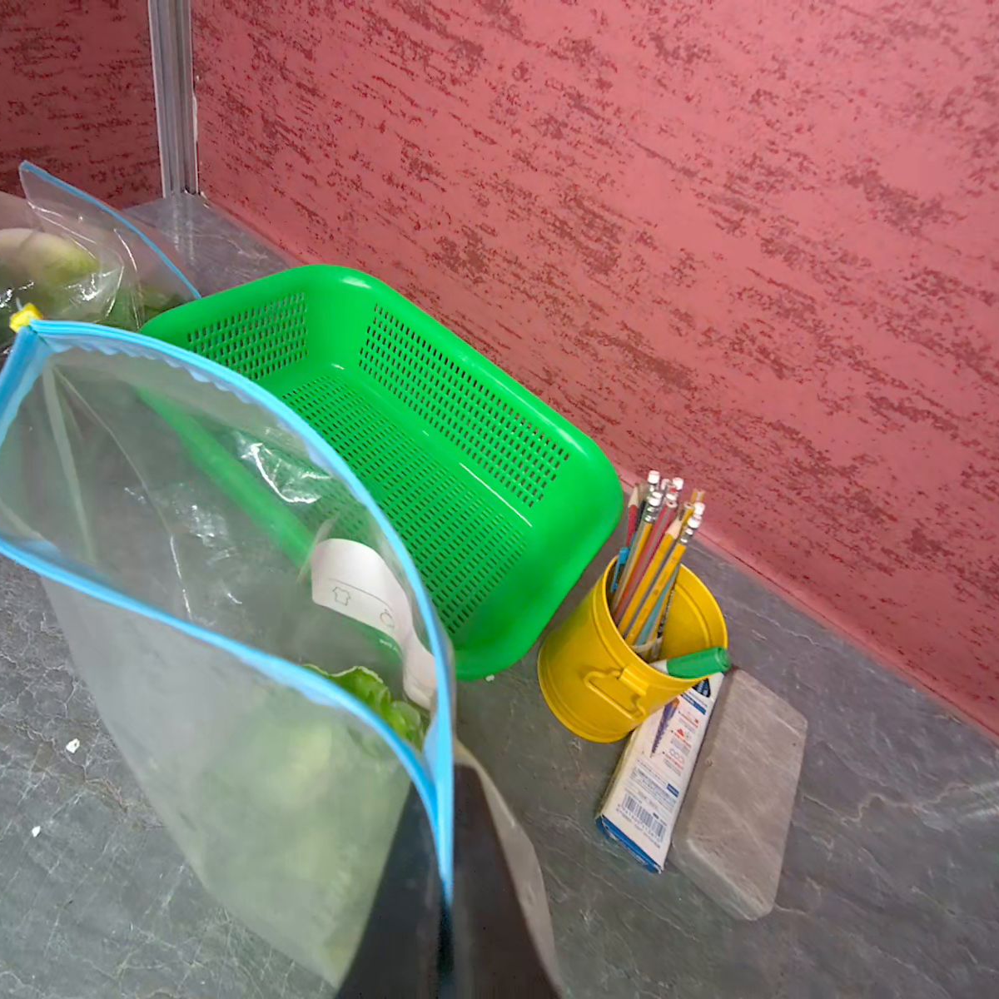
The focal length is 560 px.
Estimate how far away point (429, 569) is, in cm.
48.8
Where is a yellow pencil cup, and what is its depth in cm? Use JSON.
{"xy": [605, 688], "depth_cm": 38.8}
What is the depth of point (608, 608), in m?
0.370
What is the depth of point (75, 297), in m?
0.404
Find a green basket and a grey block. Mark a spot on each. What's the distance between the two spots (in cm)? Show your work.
Green basket: pixel (494, 487), depth ~ 55.9 cm
Grey block: pixel (728, 844), depth ~ 38.2 cm
Difference across the image ~ 26.7 cm
Depth difference = 55.9 - 38.2 = 17.7 cm
Total distance = sqrt(difference across the image**2 + depth difference**2) = sqrt(26.7**2 + 17.7**2) = 32.0 cm
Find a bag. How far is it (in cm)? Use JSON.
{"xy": [56, 251], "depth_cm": 40.0}
